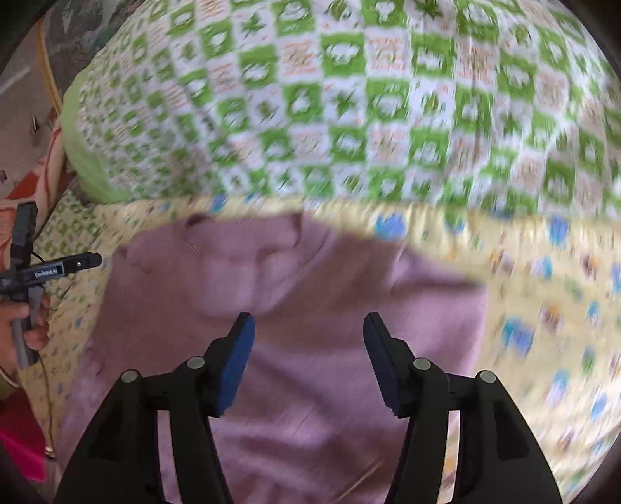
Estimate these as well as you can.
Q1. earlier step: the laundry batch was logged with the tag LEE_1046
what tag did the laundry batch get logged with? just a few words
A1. tag LEE_1046

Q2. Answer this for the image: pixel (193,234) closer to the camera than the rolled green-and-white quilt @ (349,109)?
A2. no

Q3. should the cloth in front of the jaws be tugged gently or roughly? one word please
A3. gently

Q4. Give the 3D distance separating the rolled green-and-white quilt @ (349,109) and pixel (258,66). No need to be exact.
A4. Somewhere around 0.10m.

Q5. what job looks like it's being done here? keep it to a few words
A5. folding or straightening some fabric

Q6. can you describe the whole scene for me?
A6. a mauve piece of cloth is spread on a cream-yellow printed bed cover, with a bundled green-and-white checked quilt behind it. two black gripper jaws reach in from the bottom, and at the left a hand holds a dark device with a cable.

